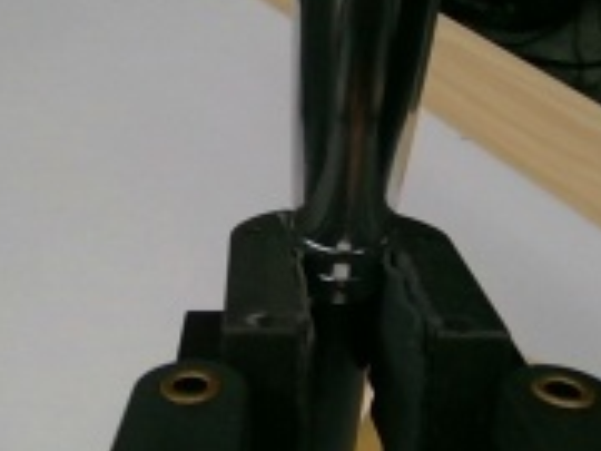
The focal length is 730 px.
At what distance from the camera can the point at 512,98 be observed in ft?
1.509

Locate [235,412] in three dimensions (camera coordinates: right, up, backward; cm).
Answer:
(-0.6, -1.7, -6.5)

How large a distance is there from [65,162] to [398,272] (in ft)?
1.189

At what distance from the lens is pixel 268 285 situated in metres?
0.081

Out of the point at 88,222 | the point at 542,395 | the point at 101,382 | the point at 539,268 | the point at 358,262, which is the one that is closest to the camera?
the point at 542,395

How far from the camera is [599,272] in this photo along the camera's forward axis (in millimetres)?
355

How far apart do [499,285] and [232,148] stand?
0.163 metres

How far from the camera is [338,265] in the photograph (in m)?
0.091

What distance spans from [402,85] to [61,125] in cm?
39.0

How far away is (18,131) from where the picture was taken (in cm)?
43.3

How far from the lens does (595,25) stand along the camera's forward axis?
4.854 ft

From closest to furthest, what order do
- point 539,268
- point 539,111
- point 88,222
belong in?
point 539,268
point 88,222
point 539,111

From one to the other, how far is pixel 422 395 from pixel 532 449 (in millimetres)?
14

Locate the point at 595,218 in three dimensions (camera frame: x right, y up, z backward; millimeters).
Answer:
(159, 4, -402)

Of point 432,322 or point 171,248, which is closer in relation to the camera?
point 432,322

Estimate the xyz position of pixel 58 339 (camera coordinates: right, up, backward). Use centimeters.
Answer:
(-11.6, -5.4, -34.3)

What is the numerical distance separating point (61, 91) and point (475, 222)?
266 millimetres

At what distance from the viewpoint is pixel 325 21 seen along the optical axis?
7.4 centimetres

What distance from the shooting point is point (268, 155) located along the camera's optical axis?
0.408 meters

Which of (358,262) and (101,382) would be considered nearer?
(358,262)

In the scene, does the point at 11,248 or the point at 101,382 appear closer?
the point at 101,382

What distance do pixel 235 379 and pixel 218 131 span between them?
0.361 metres

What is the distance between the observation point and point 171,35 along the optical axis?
1.573 feet
